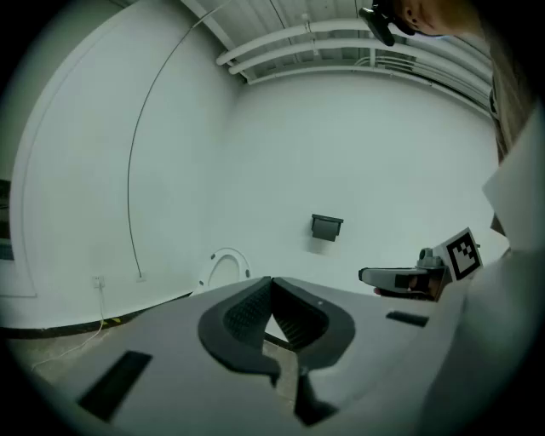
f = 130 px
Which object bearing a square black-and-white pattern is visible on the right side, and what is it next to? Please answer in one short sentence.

A panel with a square black-and-white marker is next to another dark gripper-like device.

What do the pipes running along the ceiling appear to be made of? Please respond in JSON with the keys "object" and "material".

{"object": "ceiling pipes", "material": "painted metal"}

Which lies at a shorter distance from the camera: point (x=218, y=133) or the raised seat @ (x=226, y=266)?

raised seat @ (x=226, y=266)

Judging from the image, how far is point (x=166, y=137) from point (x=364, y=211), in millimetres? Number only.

1503

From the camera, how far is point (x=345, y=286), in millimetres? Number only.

697

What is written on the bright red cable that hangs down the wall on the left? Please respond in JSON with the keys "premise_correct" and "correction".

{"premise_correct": false, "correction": "The cable hanging down the wall on the left is dark and thin, not bright red, and no writing is visible on it."}

